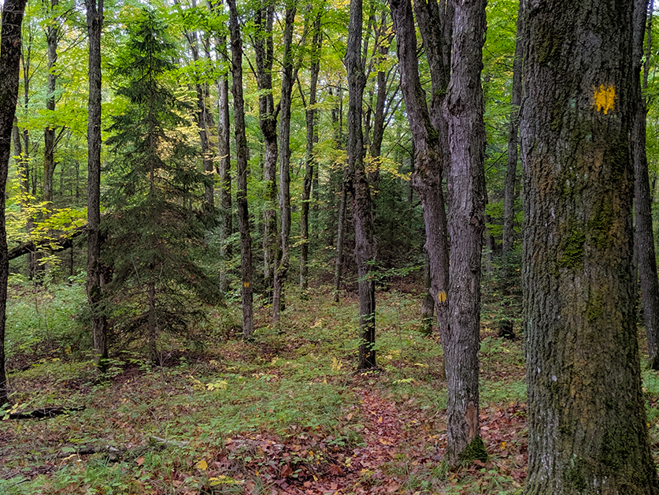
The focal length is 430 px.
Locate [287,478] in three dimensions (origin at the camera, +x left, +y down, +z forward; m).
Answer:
(0.52, 2.86, 5.33)

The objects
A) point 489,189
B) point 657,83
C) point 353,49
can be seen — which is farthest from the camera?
point 489,189

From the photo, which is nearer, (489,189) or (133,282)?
(133,282)

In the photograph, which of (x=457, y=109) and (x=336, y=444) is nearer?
(x=457, y=109)

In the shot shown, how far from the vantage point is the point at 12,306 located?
15864mm

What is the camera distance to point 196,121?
18909 millimetres

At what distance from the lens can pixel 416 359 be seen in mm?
10741

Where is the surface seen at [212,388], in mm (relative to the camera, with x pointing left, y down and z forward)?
(2337, 2807, 8482)

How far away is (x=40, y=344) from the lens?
41.3ft

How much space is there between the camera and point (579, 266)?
260 cm

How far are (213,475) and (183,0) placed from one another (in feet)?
67.9

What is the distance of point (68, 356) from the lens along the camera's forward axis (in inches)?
451

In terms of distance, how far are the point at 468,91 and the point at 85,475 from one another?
6235 millimetres

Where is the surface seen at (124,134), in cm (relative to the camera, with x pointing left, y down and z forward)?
(496, -273, 1027)

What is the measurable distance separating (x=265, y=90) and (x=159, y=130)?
3944 millimetres

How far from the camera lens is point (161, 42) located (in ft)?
35.4

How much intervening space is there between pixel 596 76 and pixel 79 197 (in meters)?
27.5

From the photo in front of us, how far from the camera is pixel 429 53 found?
624cm

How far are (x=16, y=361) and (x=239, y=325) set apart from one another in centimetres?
619

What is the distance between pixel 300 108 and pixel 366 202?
528 inches

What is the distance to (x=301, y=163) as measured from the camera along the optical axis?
92.6ft

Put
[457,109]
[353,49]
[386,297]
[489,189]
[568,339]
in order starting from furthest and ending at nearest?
[489,189] → [386,297] → [353,49] → [457,109] → [568,339]

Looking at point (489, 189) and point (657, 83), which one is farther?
point (489, 189)
